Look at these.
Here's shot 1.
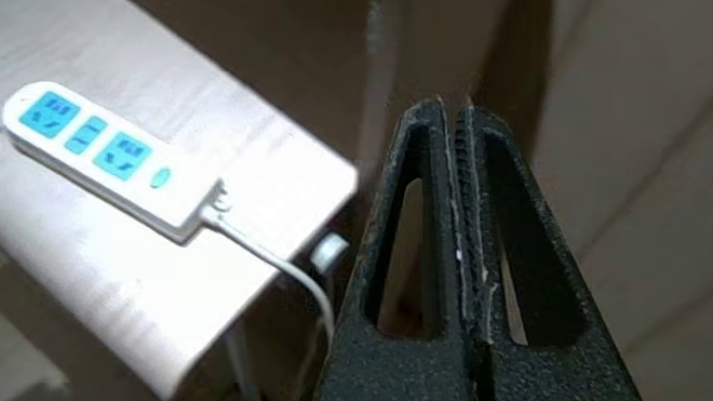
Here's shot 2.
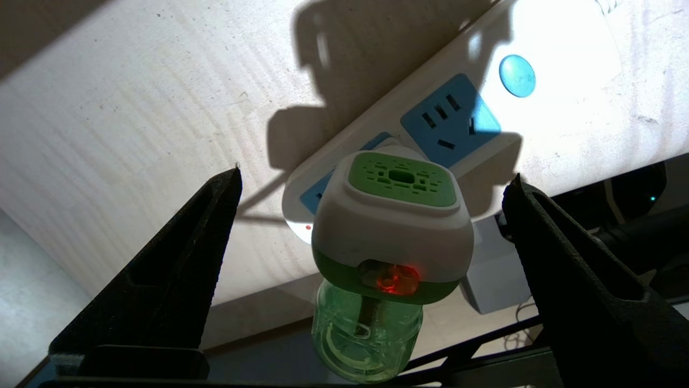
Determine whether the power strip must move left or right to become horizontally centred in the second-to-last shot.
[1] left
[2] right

[2] right

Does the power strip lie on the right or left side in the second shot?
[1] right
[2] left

[1] right

